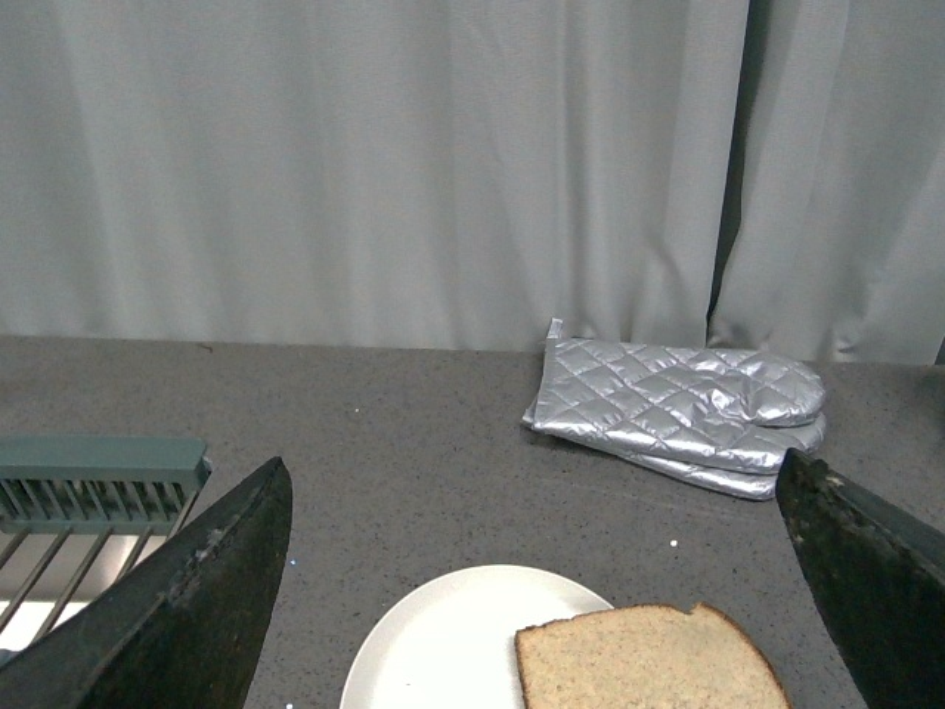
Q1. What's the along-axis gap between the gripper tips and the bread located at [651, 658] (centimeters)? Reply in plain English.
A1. The fingertips would come level with the bread located at [651, 658] after a forward move of 12.1 cm.

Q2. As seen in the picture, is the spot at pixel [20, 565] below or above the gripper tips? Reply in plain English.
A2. The spot at pixel [20, 565] appears below the gripper tips in the picture.

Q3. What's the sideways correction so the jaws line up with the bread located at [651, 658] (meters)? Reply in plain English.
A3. To line the gripper up with the bread located at [651, 658], it needs to move 0.090 m right.

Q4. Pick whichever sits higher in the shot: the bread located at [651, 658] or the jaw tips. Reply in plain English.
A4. In the shot, the jaw tips appear higher than the bread located at [651, 658].

